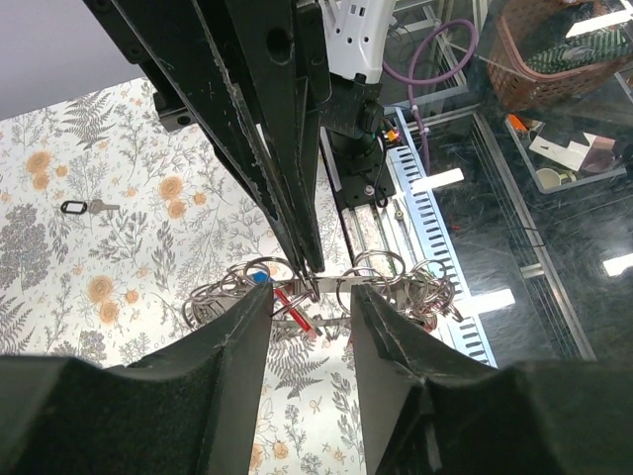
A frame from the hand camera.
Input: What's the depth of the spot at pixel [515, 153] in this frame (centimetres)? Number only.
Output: 54.0
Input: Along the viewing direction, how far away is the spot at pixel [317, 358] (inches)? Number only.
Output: 19.2
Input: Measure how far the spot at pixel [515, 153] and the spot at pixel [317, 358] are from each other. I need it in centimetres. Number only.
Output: 39.4
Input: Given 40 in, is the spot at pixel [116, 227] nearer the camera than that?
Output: yep
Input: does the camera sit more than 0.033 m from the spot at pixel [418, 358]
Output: yep
